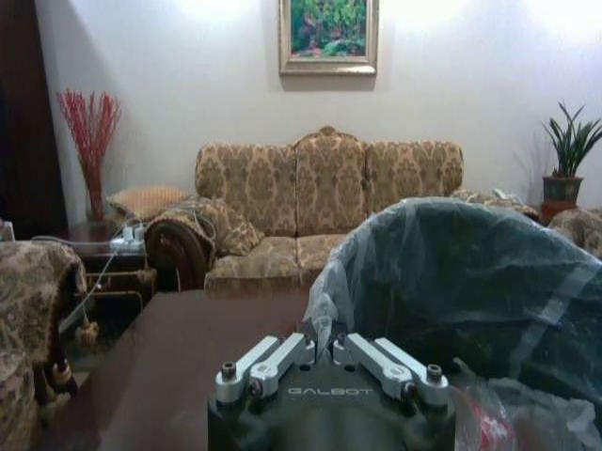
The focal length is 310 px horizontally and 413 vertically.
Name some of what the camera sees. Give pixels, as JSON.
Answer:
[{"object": "bin", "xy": [469, 292]}]

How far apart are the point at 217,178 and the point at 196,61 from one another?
77.6cm

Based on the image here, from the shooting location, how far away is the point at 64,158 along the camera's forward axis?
2511 millimetres

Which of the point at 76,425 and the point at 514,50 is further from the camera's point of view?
the point at 514,50

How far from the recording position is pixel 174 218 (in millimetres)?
1722

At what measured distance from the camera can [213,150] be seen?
2274mm

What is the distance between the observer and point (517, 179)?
8.995ft

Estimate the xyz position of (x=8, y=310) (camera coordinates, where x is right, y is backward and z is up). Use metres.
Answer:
(-1.108, -1.139, -0.237)

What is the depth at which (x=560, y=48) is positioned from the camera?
8.432 feet

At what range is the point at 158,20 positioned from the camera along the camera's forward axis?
236.6 centimetres

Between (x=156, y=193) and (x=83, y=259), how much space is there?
575 millimetres

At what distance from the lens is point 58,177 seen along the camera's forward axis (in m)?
2.49

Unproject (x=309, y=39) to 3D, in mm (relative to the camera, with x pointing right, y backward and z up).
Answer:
(38, -2460, 1128)

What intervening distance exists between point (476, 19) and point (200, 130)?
2366mm

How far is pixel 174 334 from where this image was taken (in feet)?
3.41

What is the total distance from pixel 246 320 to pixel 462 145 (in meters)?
2.35

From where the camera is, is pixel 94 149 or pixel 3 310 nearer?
pixel 3 310
